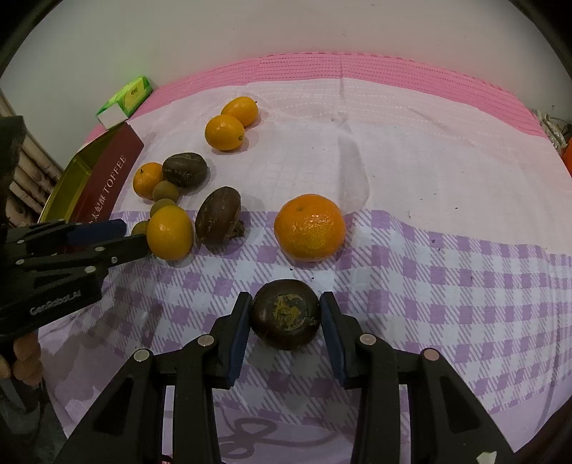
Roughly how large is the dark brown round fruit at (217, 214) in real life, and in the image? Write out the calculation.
Real size ~ 3.6 cm
Edge pixels: (215, 190), (221, 245)
Size in pixels = sqrt((221 - 215)**2 + (245 - 190)**2) = 55 px
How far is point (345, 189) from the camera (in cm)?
15.5
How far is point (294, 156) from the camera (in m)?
0.181
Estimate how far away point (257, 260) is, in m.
0.144
